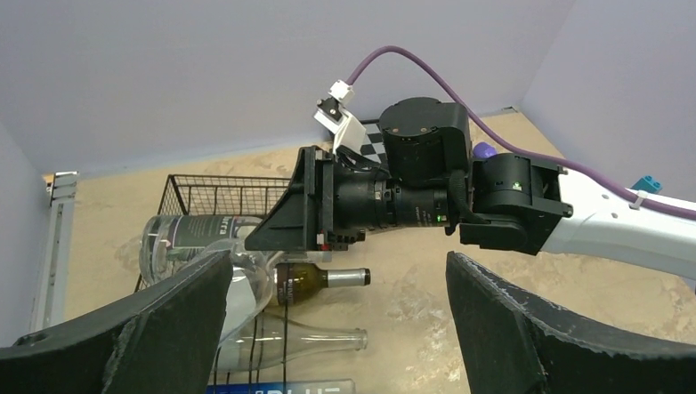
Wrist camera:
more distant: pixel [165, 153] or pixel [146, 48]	pixel [165, 153]
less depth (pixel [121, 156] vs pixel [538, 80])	pixel [121, 156]
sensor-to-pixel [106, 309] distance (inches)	4
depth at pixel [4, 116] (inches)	26
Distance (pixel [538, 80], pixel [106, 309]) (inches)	46
